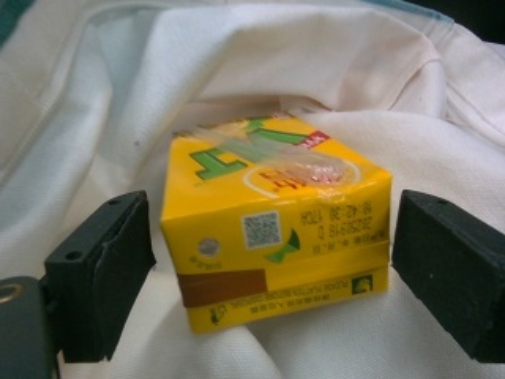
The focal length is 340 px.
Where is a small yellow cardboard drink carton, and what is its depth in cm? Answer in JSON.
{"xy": [275, 237], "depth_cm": 8.2}
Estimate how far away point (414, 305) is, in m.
0.09
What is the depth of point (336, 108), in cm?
21.2
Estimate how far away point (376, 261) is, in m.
0.09
